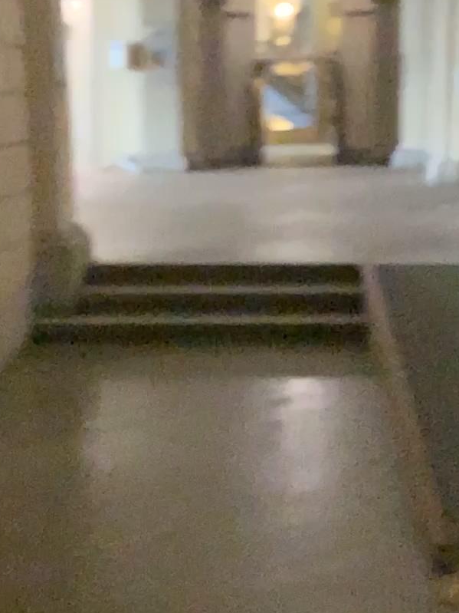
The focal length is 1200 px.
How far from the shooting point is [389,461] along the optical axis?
4.84 meters

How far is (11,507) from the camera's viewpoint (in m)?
4.45

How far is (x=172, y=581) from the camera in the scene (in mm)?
3744

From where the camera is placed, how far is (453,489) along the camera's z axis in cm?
437

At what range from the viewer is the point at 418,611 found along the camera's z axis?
3.50m
